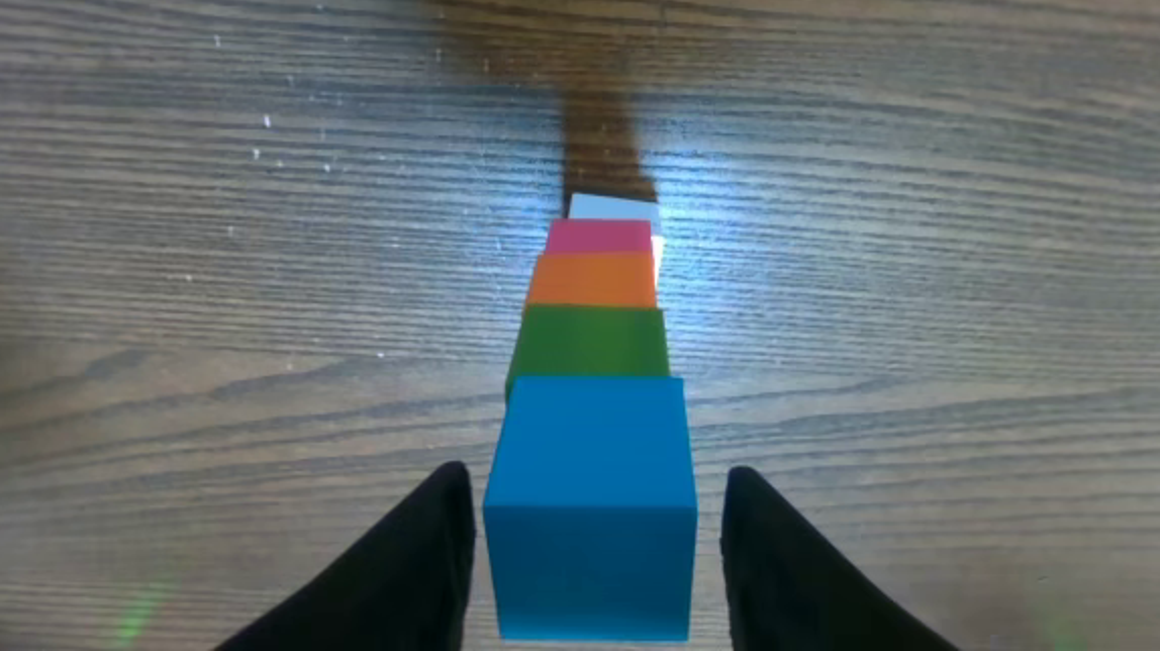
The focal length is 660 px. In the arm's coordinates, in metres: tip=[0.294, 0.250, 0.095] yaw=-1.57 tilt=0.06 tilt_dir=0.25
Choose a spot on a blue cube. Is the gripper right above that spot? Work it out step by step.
Blue cube: at (587, 528)
Spot straight below the gripper: (601, 497)
Offset right in the picture ≈ -0.002 m
Offset up in the picture ≈ 0.010 m, after correcting for the viewing angle (in raw pixels, the point is below the landing spot)
Picture right, in the arm's axes = (cos(yaw), sin(yaw)) = (cos(-1.57), sin(-1.57)) = (0.001, -1.000)
Picture up, in the arm's axes = (-sin(yaw), cos(yaw)) = (1.000, 0.001)
Move = offset right × picture right + offset up × picture up = -0.002 × (0.001, -1.000) + 0.010 × (1.000, 0.001) = (0.010, 0.002) m
Target = tip + move = (0.294, 0.250) + (0.010, 0.002) = (0.304, 0.252) m
Length of the move = √(0.010² + 0.002²) = 0.010 m
Lined up (within 0.02 m)? 0.010 < 0.02, so yes
